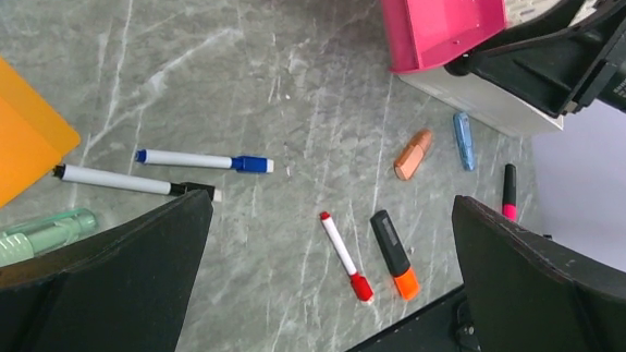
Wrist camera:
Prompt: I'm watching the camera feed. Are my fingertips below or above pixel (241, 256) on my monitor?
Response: In the picture, the fingertips are above pixel (241, 256).

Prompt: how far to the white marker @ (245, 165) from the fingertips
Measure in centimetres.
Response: The white marker @ (245, 165) is 21.3 centimetres away.

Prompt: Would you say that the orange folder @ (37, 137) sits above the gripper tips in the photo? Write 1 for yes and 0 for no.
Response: 1.

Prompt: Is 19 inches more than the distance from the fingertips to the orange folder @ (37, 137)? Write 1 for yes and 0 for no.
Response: 1

